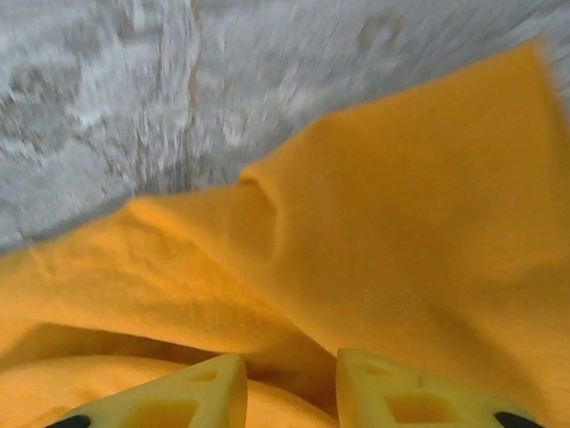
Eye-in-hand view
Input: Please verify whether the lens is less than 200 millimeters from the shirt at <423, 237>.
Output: Yes.
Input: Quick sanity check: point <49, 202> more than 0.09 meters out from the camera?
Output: Yes.
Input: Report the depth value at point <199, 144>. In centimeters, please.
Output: 16.6 centimeters.
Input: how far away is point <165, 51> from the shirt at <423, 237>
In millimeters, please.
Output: 127 millimeters.
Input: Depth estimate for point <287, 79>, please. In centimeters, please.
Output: 15.0 centimeters.
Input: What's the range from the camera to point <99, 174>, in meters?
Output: 0.189 meters.
